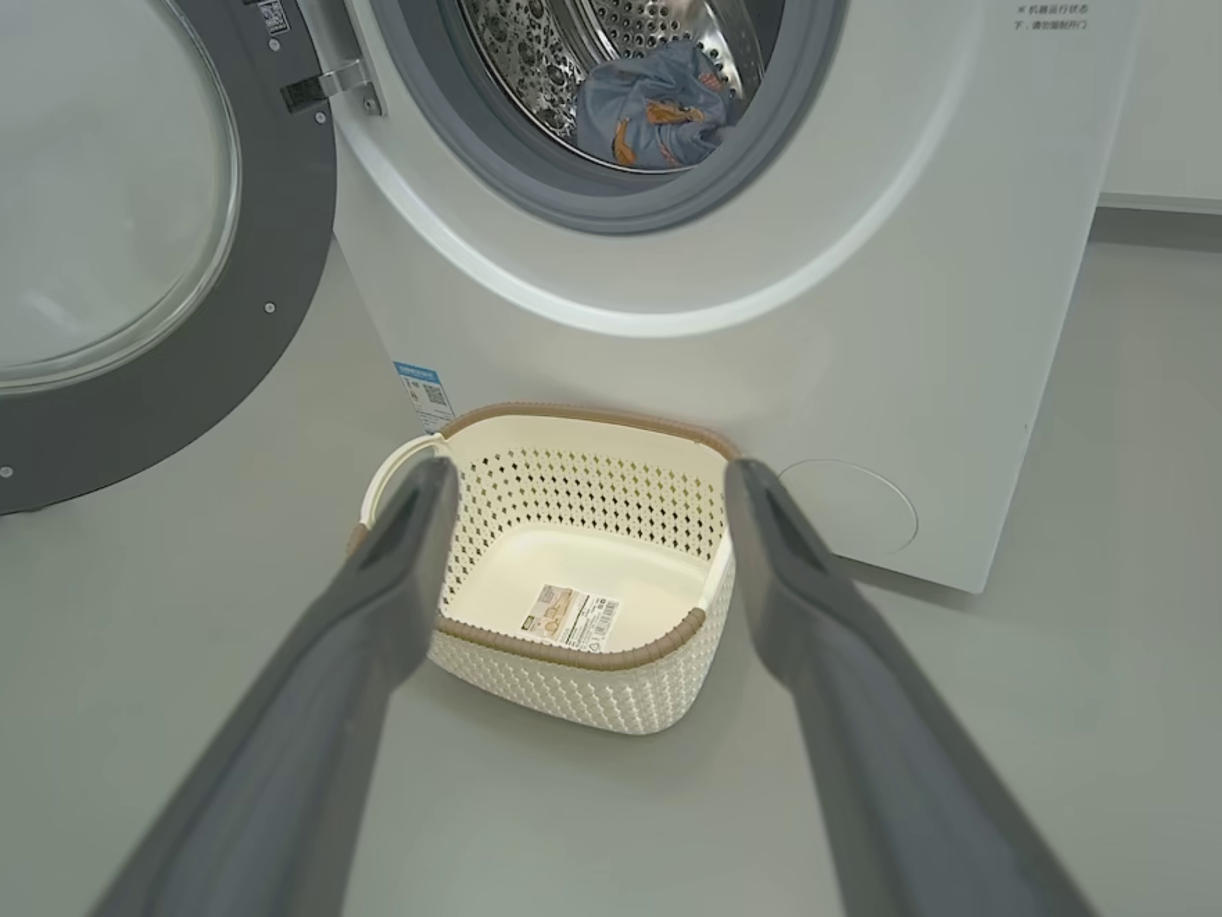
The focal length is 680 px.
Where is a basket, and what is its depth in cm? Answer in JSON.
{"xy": [586, 593], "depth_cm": 64.2}
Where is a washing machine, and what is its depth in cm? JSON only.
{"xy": [43, 124], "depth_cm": 39.6}
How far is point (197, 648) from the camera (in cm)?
68.8
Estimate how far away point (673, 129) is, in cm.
54.0
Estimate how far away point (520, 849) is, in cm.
49.0
